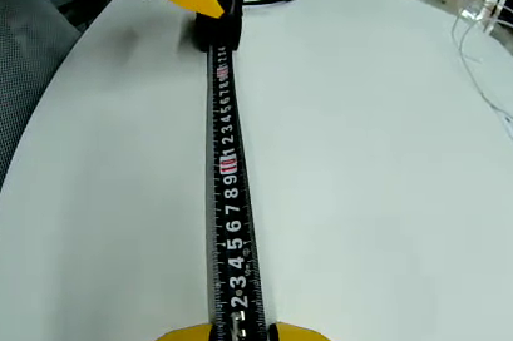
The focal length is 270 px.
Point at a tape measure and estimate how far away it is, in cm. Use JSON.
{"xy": [238, 317], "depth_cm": 11.3}
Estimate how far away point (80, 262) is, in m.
0.14
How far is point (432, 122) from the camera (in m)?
0.20
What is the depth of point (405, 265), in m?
0.14
